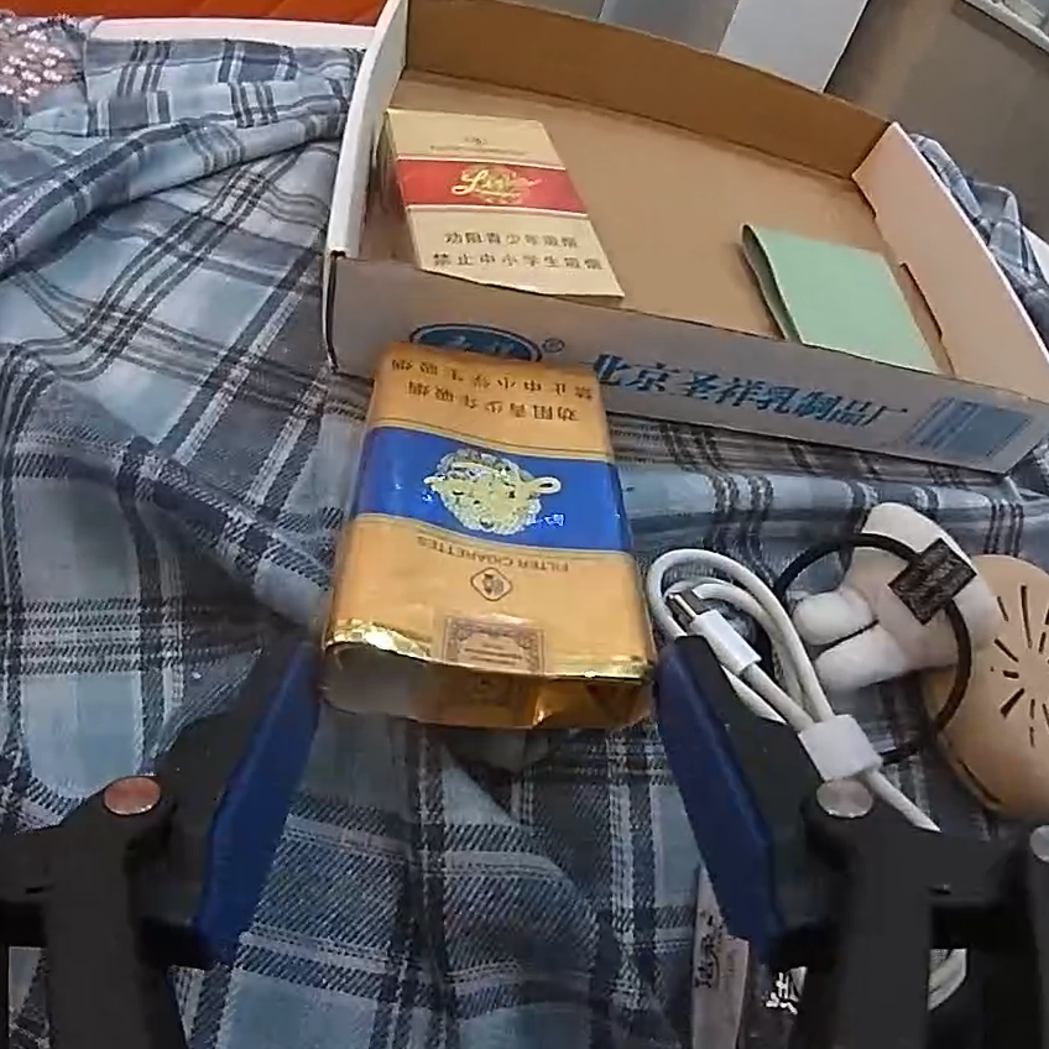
1. If the shallow cardboard box at (685, 396) were shoved to the right across the picture, would it head toward the edge or the middle?
The edge.
2. If the picture were flipped upside down, would the gold-and-blue soft cigarette pack at (488, 532) be above the red cigarette pack at (500, 204)?
Yes.
3. After a vertical flip (top swapped with bottom), which half of the image would the part of the shallow cardboard box at (685, 396) be in, right or left?
Right.
4. Suppose one were moved onto the camera's line of sight to the other, both keeping their distances. Which of the gold-and-blue soft cigarette pack at (488, 532) or the red cigarette pack at (500, 204) would be blocked?
The red cigarette pack.
